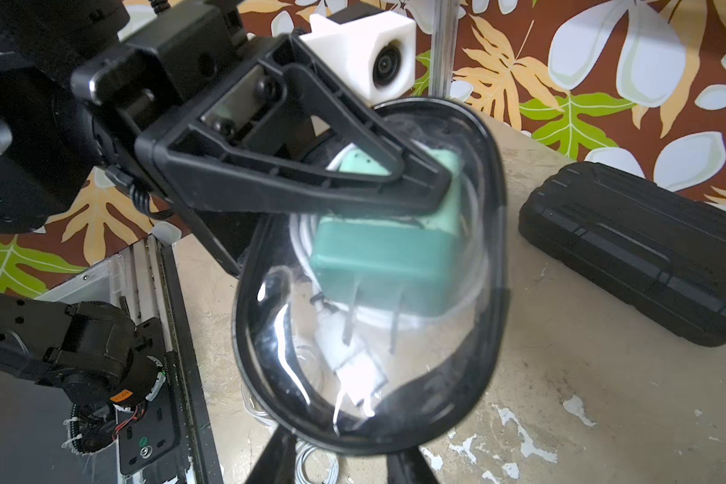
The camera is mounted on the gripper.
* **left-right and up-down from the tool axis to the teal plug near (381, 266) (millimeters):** 11 right / 51 up
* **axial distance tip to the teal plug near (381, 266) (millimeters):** 10
